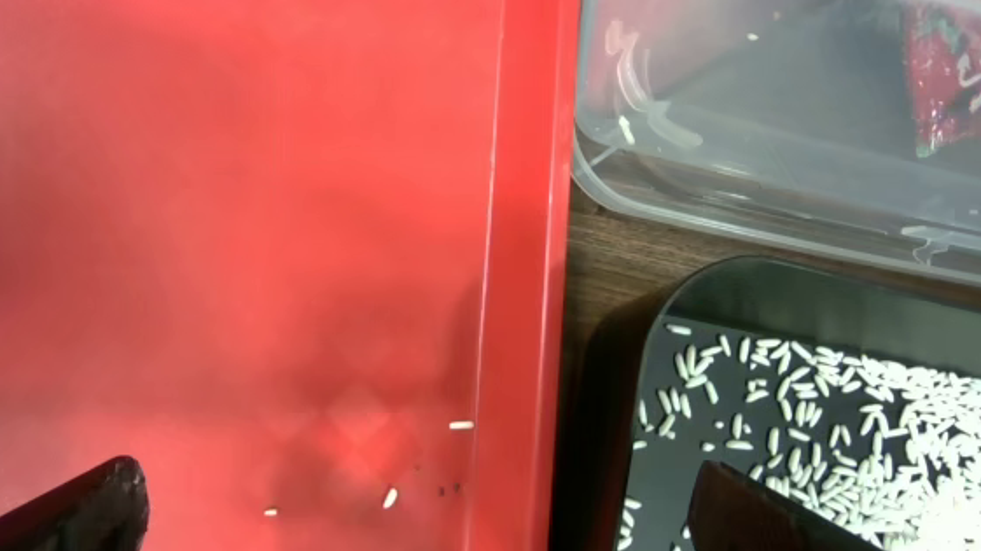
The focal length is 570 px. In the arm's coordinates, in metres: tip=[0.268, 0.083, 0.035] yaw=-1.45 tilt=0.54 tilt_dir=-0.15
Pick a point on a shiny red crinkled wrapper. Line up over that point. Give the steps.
Shiny red crinkled wrapper: pixel (941, 27)
Going straight down, the gripper lands at: (388, 434)
Error right in the image ≈ 0.165 m
Error up in the image ≈ 0.118 m
Image right, in the arm's axes = (cos(yaw), sin(yaw)) = (cos(-1.45), sin(-1.45)) = (0.121, -0.993)
Image up, in the arm's axes = (-sin(yaw), cos(yaw)) = (0.993, 0.121)
Move = error right · image right + error up · image up = 0.165 · (0.121, -0.993) + 0.118 · (0.993, 0.121) = (0.137, -0.150) m
Goal = tip + move = (0.268, 0.083) + (0.137, -0.150) = (0.405, -0.067) m
Distance to move = √(0.137² + (-0.150)²) = 0.203 m
Lined up before moving (within 0.02 m)? 0.203 ≥ 0.02, so no
